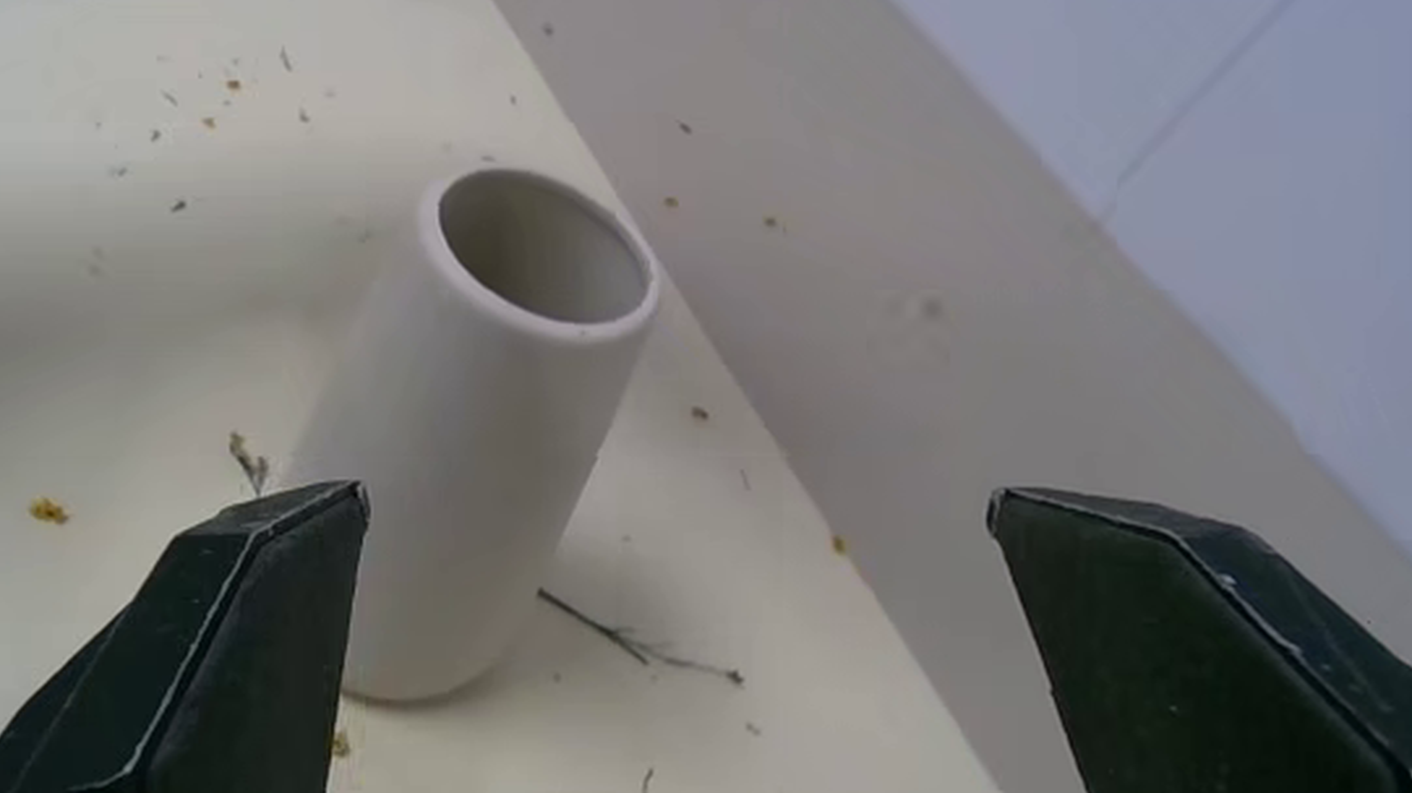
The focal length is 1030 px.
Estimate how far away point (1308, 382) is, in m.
0.582
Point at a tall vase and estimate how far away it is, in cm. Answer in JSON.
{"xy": [489, 444], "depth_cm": 23.0}
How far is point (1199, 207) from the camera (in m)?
0.624
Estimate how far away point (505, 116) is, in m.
0.511
